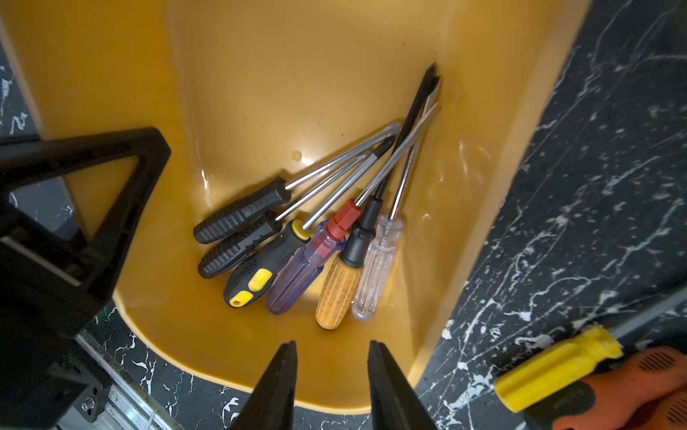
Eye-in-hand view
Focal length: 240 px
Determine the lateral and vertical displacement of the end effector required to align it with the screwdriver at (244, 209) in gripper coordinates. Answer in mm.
57 mm to the left / 25 mm up
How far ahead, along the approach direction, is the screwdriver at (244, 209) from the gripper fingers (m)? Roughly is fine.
roughly 0.07 m
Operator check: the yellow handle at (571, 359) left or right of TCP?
right
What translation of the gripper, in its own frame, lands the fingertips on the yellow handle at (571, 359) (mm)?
135 mm to the right / 40 mm down / 28 mm forward
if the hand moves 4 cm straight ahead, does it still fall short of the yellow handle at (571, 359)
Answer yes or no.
no
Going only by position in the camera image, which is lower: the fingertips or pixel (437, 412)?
pixel (437, 412)
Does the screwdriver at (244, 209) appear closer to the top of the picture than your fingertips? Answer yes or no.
yes
